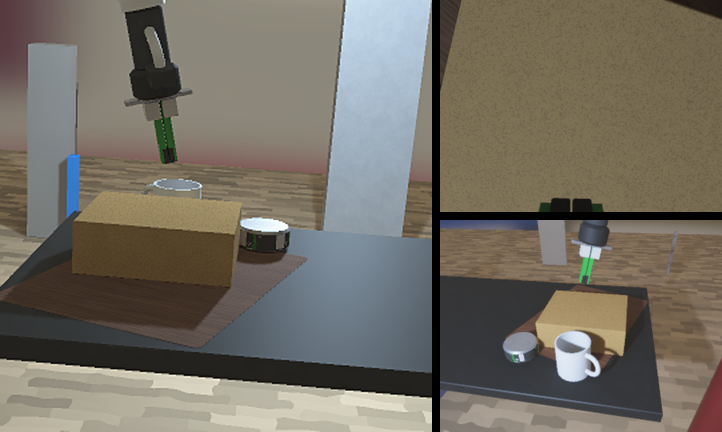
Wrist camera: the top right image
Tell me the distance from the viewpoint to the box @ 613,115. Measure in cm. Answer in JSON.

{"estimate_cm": 19.3}

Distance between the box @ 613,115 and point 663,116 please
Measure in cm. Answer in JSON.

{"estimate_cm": 2.6}

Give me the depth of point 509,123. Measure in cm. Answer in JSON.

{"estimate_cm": 20.7}

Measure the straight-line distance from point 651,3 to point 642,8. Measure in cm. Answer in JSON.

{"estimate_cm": 0.5}

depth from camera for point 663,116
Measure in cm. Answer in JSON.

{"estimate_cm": 18.7}

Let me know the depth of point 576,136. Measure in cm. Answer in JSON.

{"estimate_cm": 20.0}

